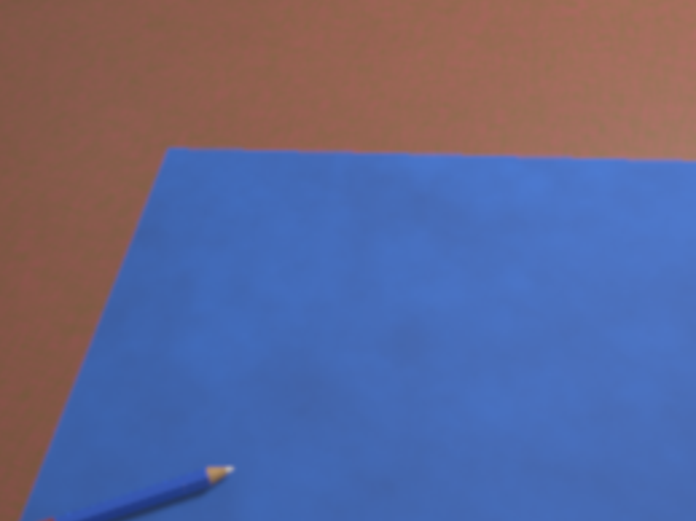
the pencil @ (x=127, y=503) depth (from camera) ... 279 mm.
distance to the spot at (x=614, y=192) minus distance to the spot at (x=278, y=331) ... 68 mm.
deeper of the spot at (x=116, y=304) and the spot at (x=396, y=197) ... The spot at (x=396, y=197).
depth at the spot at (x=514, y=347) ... 348 mm.
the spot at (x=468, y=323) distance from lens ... 357 mm.
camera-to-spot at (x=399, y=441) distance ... 313 mm.
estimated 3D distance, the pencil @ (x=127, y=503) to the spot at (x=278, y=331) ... 113 mm.
